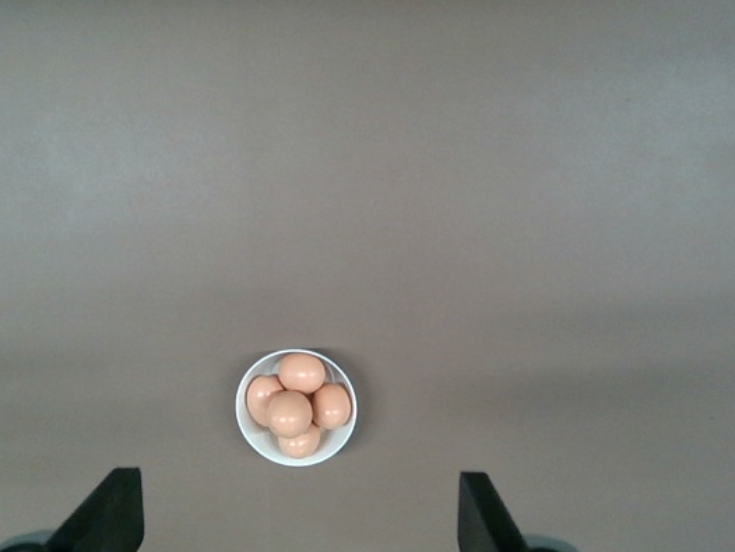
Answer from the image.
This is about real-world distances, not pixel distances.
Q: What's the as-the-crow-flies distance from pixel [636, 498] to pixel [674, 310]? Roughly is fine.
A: 8 inches or so.
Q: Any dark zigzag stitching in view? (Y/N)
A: N
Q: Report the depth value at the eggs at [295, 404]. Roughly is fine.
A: Looks like 19 inches.
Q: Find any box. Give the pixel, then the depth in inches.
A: No box in view, so I can't say.
